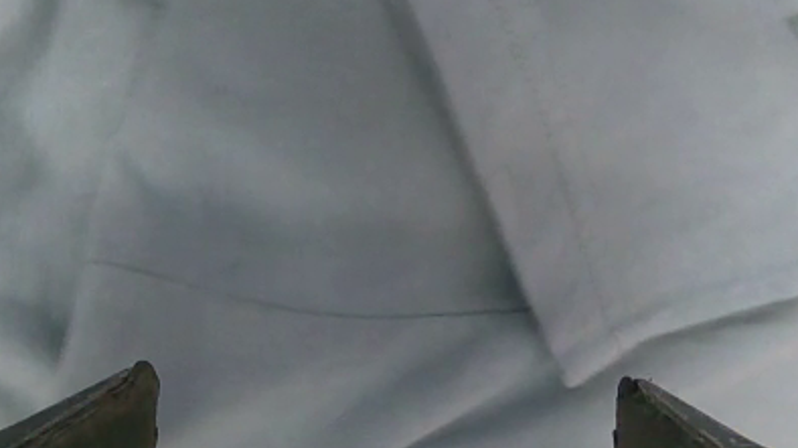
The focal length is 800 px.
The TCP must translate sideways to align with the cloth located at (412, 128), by 0.4 cm right.
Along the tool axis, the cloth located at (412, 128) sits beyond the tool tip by 7.1 cm.
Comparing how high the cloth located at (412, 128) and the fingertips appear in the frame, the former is higher.
